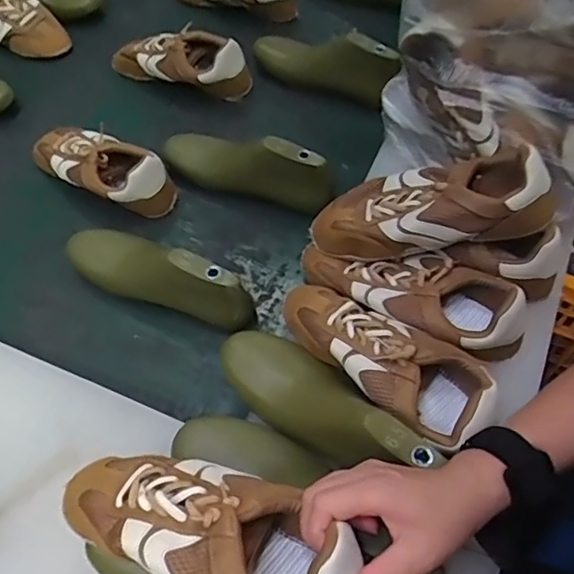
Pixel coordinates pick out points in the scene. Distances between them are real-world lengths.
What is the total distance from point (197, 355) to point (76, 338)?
0.480 feet

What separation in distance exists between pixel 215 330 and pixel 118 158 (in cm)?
27.3

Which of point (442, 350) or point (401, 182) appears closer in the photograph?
point (442, 350)

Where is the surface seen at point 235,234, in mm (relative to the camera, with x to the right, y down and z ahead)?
(-64, -67, 703)

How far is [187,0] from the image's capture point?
0.970 metres

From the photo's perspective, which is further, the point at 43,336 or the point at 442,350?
the point at 43,336

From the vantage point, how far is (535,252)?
52.4cm

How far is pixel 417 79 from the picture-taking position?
57.1cm

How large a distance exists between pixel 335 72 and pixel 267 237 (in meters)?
0.278

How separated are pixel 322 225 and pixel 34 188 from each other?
438mm

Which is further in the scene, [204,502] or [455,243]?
[455,243]

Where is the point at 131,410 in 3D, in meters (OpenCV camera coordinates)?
(-0.149, 0.118, 0.533)

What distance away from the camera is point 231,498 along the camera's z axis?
364mm

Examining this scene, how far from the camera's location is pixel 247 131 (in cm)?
86.4

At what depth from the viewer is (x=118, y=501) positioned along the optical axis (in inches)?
15.11

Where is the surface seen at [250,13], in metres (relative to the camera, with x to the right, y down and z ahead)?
(-0.061, -0.452, 0.922)

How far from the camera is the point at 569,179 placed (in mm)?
565

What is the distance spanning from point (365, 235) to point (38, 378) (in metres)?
0.353

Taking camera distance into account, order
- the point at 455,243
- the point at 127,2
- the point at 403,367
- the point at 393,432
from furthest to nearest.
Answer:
the point at 127,2 > the point at 455,243 > the point at 403,367 > the point at 393,432

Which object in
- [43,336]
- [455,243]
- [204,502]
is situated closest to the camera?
[204,502]

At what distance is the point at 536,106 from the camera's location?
0.531 metres

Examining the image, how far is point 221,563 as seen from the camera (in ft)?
1.092

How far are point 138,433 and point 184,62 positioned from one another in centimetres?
52.9
